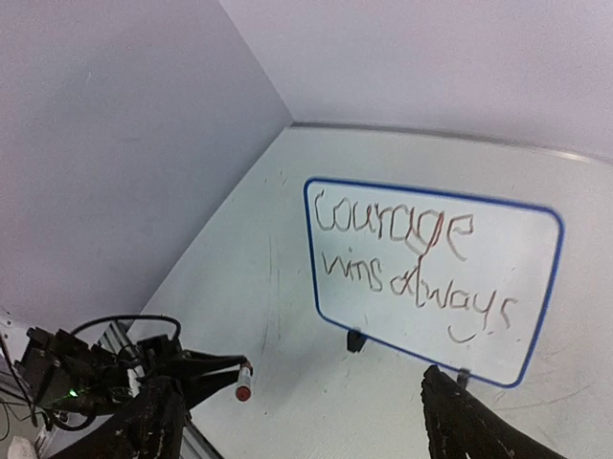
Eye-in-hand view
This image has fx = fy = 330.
From where the picture was taken, the surface at (454, 369) is about 33.5cm away.
The distance separating the surface at (259, 297) and the surface at (306, 112) is roughly 56.9cm.
The surface at (159, 40) is at a depth of 63.0cm.
Of the surface at (259, 297) and the surface at (393, 193), the one with the larger depth is the surface at (259, 297).
Looking through the camera, the surface at (520, 274) is about 25.5cm away.
Looking through the camera, the surface at (306, 112) is about 90.6cm away.
The actual distance between the surface at (159, 40) and the surface at (393, 193) is close to 65.6cm.
The estimated distance from the surface at (454, 369) to the surface at (218, 149) is 72.9cm.
